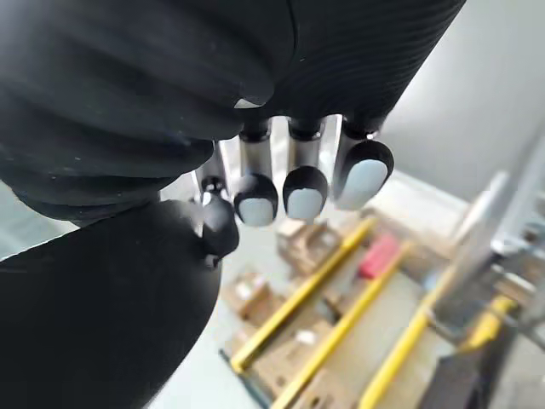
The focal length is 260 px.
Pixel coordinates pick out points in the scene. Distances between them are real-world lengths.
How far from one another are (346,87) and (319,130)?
32 mm

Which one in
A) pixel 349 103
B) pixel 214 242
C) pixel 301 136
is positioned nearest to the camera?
pixel 349 103

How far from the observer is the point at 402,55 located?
0.058 meters

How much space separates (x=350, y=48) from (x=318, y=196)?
88 mm

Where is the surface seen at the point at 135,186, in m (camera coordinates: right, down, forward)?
(-0.046, -0.011, 0.091)

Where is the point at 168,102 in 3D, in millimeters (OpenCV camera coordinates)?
(-25, -29, 66)

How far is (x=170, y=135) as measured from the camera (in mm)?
77

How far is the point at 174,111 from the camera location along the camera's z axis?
0.223 feet

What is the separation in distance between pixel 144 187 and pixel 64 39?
0.049 metres

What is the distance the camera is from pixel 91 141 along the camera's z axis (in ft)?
0.227

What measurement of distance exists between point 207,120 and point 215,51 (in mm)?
20

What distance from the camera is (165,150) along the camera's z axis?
0.082m

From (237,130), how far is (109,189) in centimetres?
6.1

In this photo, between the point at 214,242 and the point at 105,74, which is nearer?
the point at 105,74

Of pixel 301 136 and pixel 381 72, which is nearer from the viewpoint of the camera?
pixel 381 72

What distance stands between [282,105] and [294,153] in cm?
3.4

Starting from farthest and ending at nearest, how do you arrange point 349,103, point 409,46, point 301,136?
1. point 301,136
2. point 349,103
3. point 409,46

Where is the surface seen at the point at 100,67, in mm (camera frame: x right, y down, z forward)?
(-36, -33, 55)

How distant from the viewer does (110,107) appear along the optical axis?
0.206 feet

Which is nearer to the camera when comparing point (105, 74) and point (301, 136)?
point (105, 74)

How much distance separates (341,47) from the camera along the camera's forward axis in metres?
0.061

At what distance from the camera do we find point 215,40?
54 mm

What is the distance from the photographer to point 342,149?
10.3 cm
